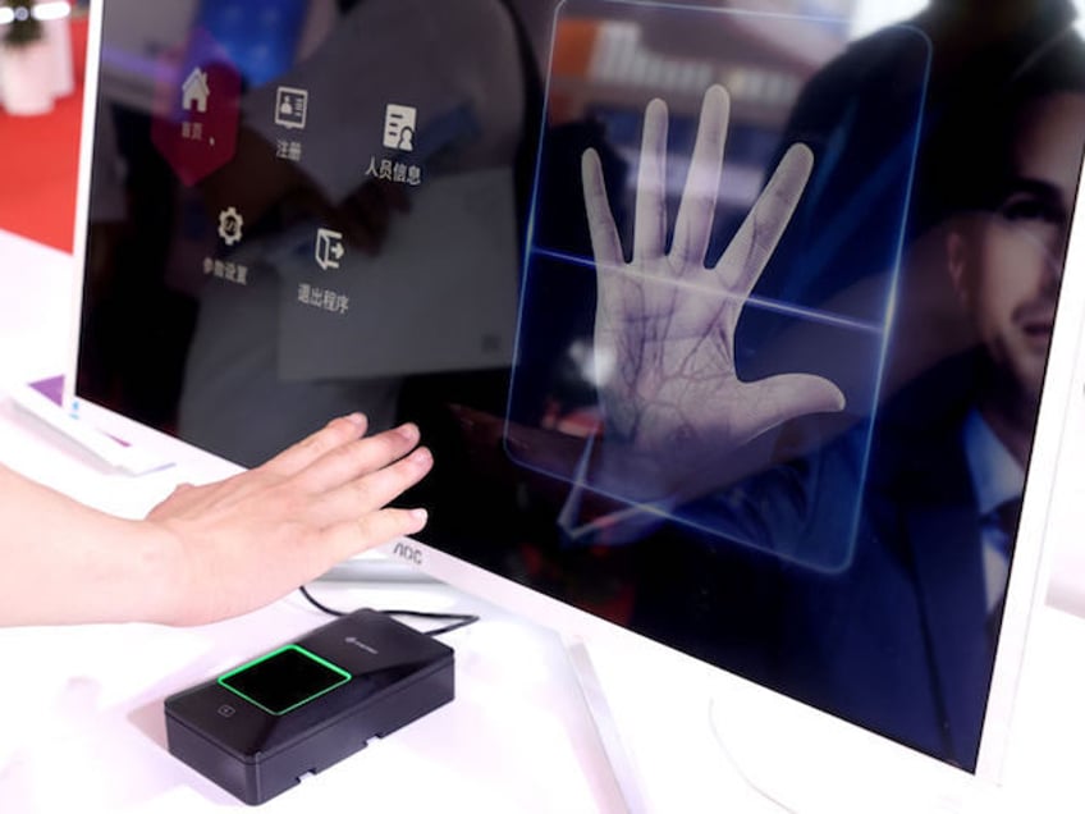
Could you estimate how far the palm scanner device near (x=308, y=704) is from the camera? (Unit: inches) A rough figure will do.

Maybe 32 inches.

